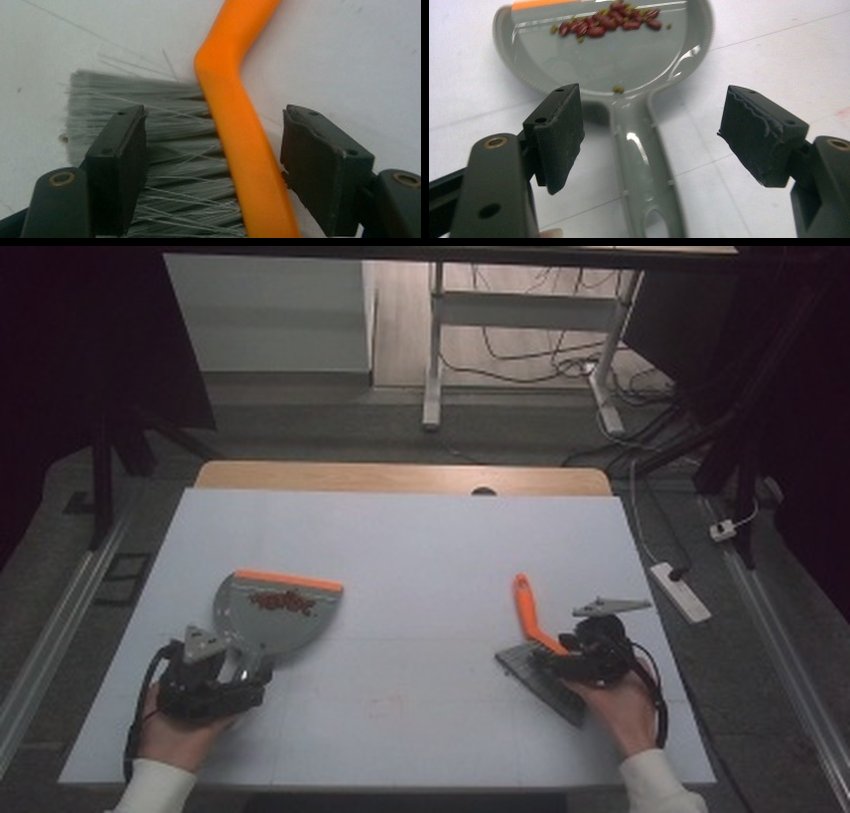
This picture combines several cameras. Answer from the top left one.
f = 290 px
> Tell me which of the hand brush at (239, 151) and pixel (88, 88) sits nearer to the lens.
the hand brush at (239, 151)
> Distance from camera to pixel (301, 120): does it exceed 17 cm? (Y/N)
N
